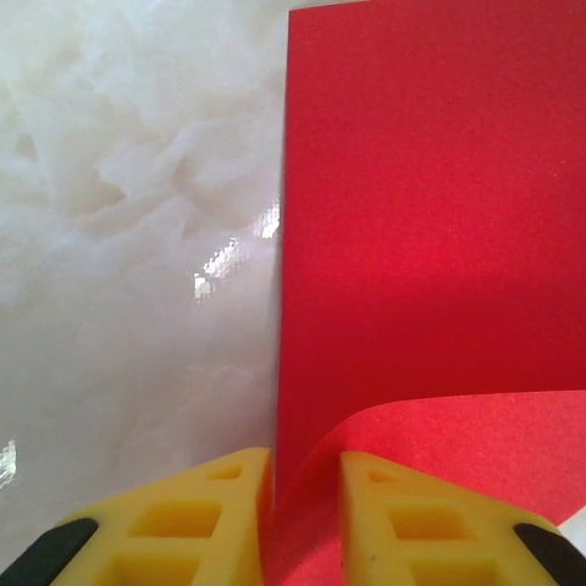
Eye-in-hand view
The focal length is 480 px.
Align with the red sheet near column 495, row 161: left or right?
Right

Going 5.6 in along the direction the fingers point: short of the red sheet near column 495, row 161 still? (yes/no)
No

